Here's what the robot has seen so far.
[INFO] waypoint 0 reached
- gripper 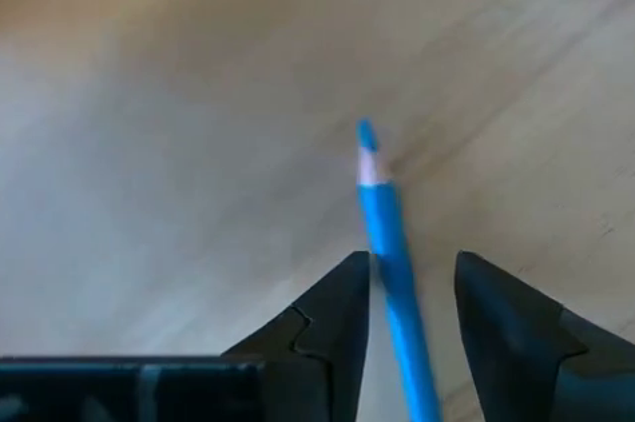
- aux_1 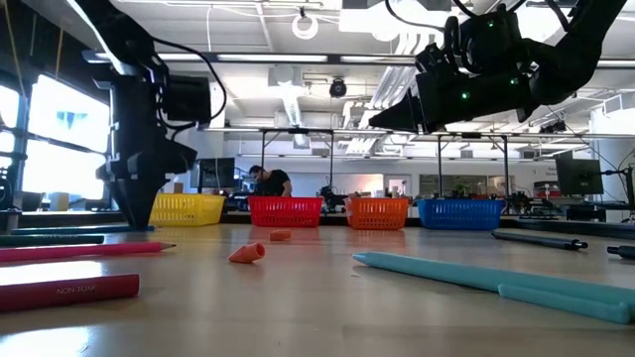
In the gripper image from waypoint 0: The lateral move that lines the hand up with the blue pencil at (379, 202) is 0.4 inches left.
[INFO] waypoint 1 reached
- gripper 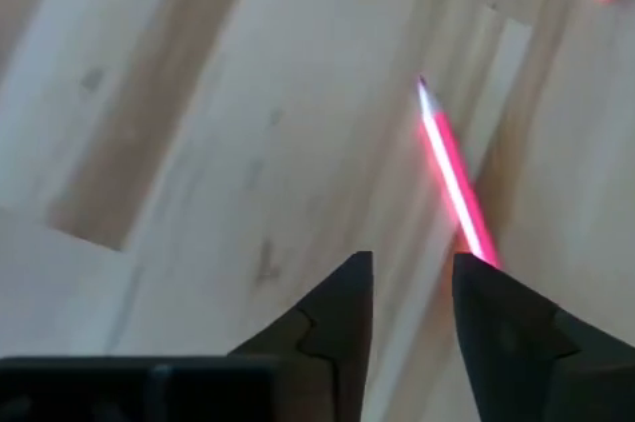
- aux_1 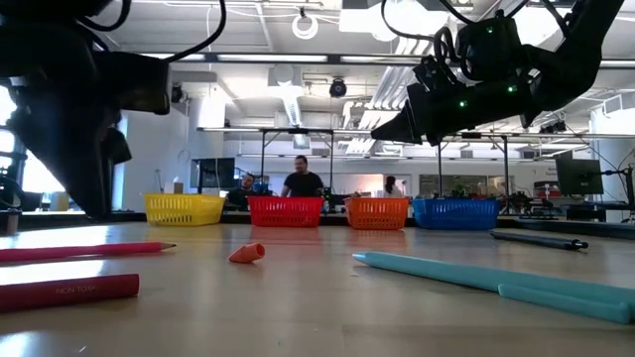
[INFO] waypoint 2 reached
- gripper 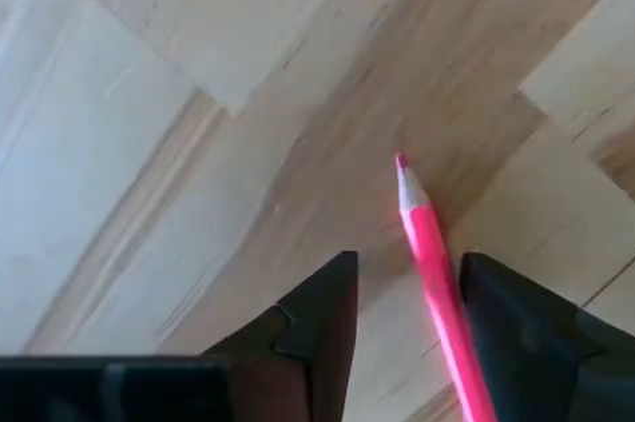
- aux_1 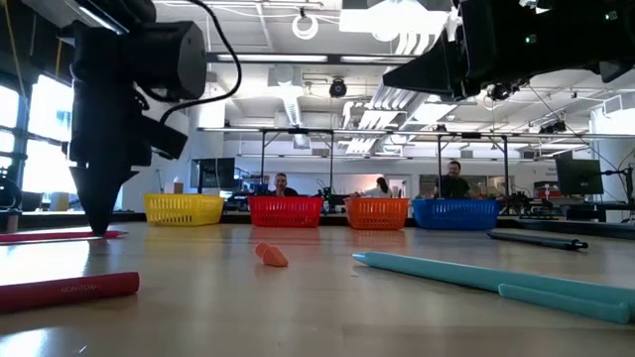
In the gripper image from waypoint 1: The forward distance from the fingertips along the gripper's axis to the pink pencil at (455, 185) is 1.3 inches.
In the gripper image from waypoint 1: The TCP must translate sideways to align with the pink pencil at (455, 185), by 0.5 inches right.
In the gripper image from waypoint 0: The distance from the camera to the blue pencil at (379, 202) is 4.1 inches.
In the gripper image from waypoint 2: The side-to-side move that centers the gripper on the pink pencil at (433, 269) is 0.1 inches right.
